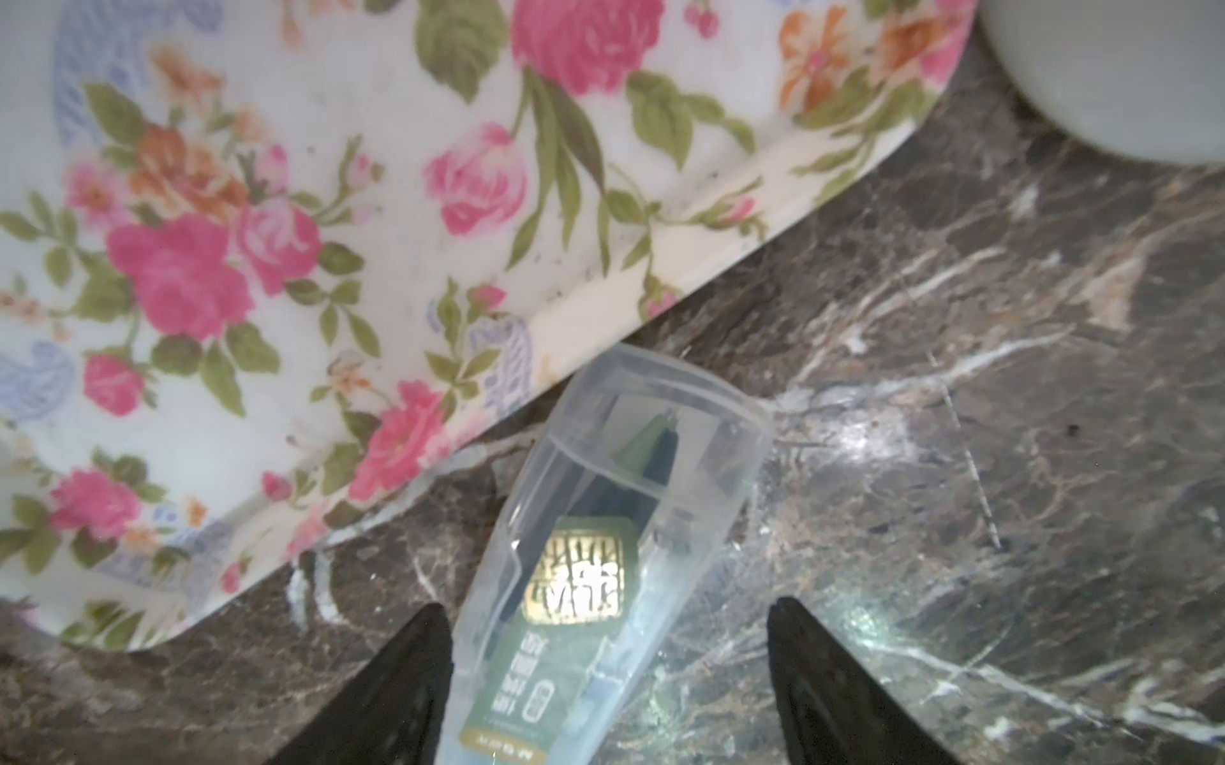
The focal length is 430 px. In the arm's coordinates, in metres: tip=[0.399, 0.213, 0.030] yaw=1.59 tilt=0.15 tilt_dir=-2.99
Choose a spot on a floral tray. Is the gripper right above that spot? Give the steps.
Floral tray: at (333, 199)
Where the gripper would land: (612, 625)
Error right in the image: about -0.054 m
Error up in the image: about 0.083 m
Image right, in the arm's axes = (cos(yaw), sin(yaw)) = (cos(1.59), sin(1.59)) = (-0.019, 1.000)
Image up, in the arm's axes = (-sin(yaw), cos(yaw)) = (-1.000, -0.019)
Move = error right * image right + error up * image up = -0.054 * (-0.019, 1.000) + 0.083 * (-1.000, -0.019) = (-0.082, -0.056) m
Target = tip + move = (0.399, 0.213) + (-0.082, -0.056) = (0.317, 0.157) m
Length of the move = sqrt((-0.082)^2 + (-0.056)^2) = 0.099 m
Lined up (within 0.02 m)? 0.099 >= 0.02, so no
